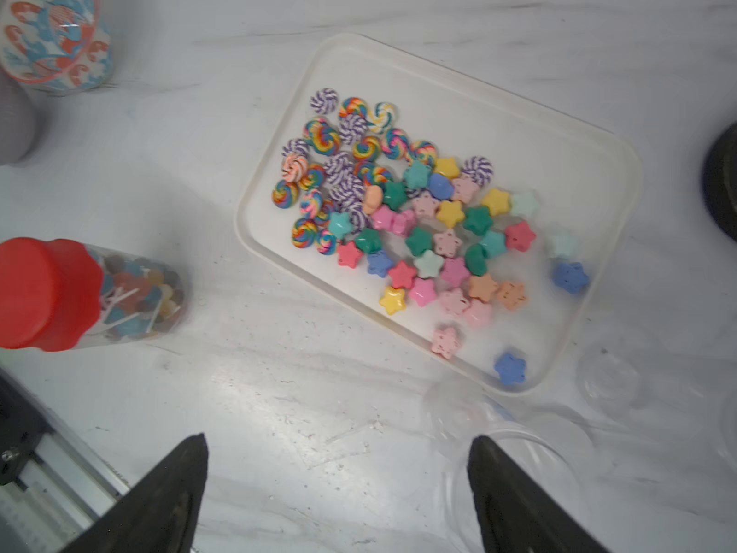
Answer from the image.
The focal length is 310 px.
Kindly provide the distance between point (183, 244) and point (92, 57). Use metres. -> 0.196
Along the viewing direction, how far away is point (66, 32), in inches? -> 12.3
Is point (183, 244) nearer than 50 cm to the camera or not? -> yes
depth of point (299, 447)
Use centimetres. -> 27.6
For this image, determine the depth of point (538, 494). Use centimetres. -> 7.4
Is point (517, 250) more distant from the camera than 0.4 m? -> no
